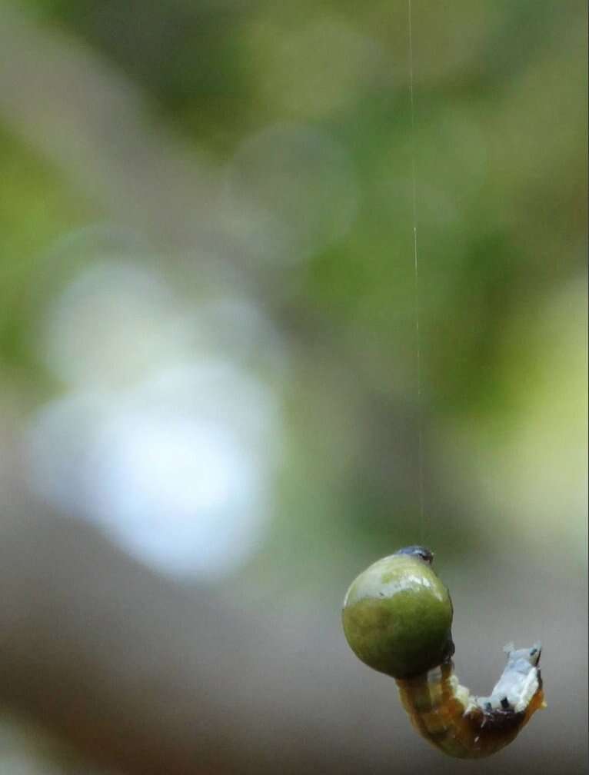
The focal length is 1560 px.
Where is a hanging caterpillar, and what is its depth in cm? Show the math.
Location: (424, 653)
Endpoints: (361, 574), (510, 742)
Size in the image = sqrt((510 - 361)**2 + (742 - 574)**2) = 225 px
Physical size ~ 1.5 cm
Distance = focal length * physical size / size in the image = 1560 * 1.5 / 225 = 10.4 cm
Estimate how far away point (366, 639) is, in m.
0.10
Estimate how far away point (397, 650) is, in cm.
10.0
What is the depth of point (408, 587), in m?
0.10
